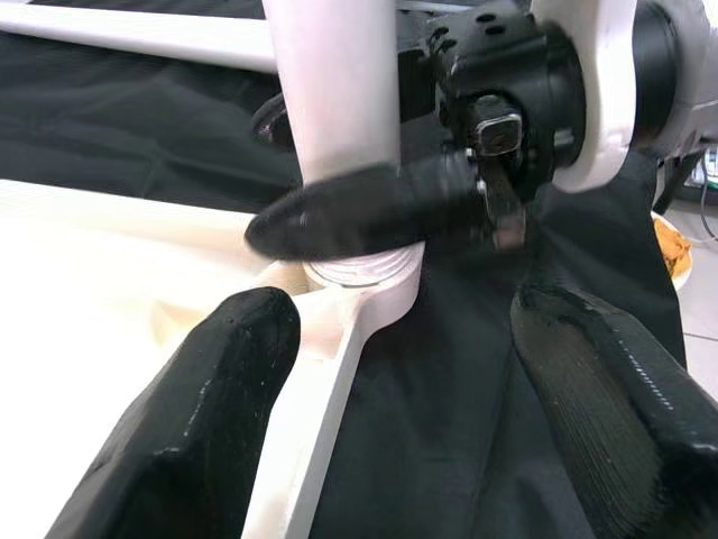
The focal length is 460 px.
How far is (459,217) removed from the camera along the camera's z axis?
5.10 inches

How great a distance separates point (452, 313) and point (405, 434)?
6.2 centimetres

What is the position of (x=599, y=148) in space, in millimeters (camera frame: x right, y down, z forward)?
(72, -36, 135)

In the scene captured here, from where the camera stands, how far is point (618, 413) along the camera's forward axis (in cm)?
6.4

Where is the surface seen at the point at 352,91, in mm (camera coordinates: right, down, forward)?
(-2, -52, 133)

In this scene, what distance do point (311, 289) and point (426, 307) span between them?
58 millimetres

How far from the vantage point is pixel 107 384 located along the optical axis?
0.200 m

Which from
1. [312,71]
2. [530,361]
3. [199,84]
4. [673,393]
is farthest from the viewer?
[199,84]

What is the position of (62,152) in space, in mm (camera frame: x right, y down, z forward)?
(-217, -85, 332)

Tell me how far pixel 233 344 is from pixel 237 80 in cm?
34.5

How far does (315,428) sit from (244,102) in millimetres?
265

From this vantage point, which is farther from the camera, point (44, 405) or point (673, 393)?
point (44, 405)

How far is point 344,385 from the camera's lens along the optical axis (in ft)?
0.612

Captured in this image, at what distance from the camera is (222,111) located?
0.338 meters

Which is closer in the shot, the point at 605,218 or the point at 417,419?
the point at 417,419

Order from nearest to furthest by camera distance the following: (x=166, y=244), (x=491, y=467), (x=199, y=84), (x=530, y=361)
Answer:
(x=530, y=361) < (x=491, y=467) < (x=166, y=244) < (x=199, y=84)

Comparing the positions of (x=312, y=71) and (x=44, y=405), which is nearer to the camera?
(x=312, y=71)

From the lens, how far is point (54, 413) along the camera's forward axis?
0.638 ft

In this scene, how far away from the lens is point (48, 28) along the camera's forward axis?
442mm

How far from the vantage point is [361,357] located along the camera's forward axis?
207mm

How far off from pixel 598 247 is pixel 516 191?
0.116 m

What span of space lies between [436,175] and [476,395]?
106 millimetres

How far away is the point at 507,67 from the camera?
0.132 metres
